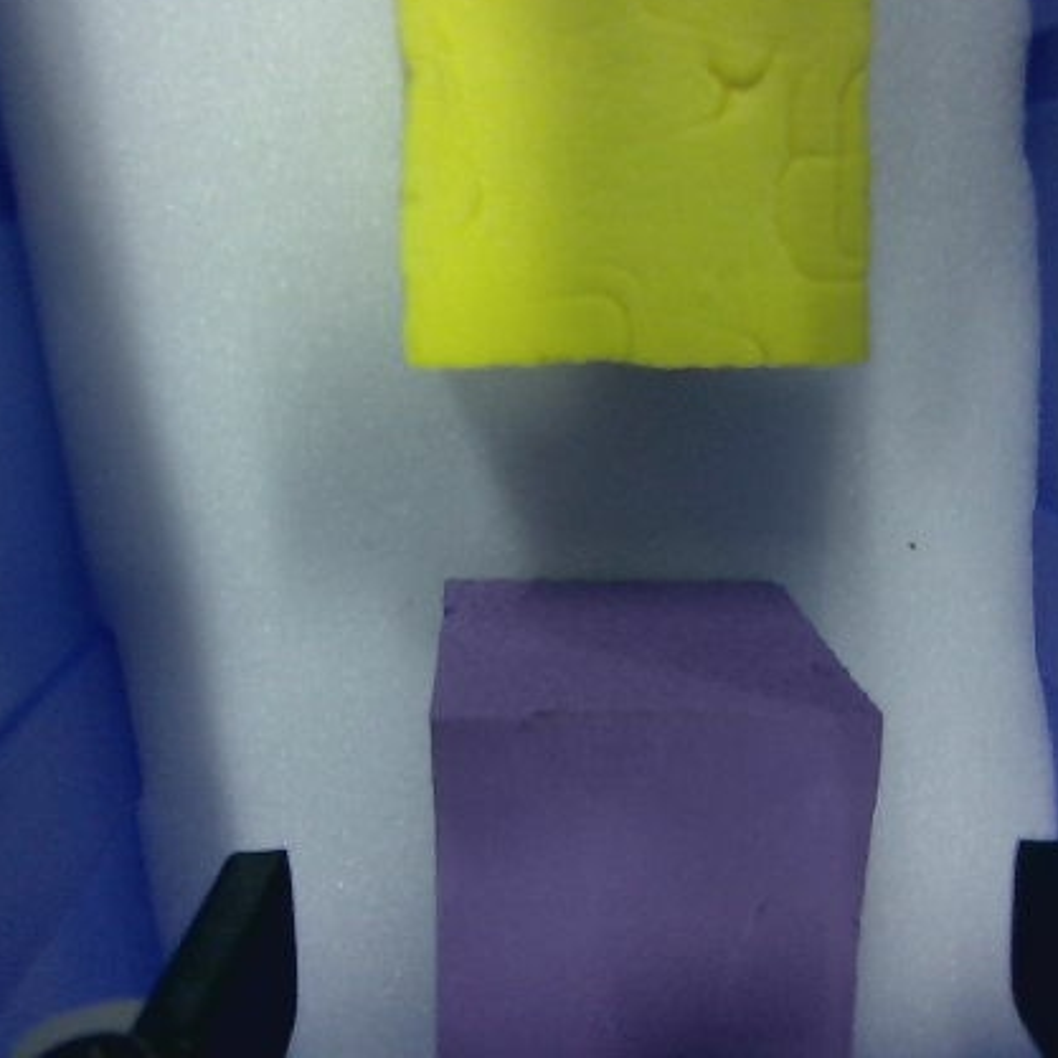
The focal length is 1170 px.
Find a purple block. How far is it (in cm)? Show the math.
Pixel: (653, 815)
Edges: (435, 819), (871, 819)
Size in pixels = 871 - 435 = 436 px
True size: about 5.9 cm
Depth = focal length * true size / size in pixels = 1170 * 5.9 / 436 = 15.8 cm
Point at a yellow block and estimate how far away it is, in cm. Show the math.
Pixel: (627, 95)
Edges: (404, 105), (866, 105)
Size in pixels = 866 - 404 = 462 px
True size: about 5.6 cm
Depth = focal length * true size / size in pixels = 1170 * 5.6 / 462 = 14.2 cm
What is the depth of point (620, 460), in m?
0.21
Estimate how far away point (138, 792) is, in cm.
21.5
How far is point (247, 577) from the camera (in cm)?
21.0
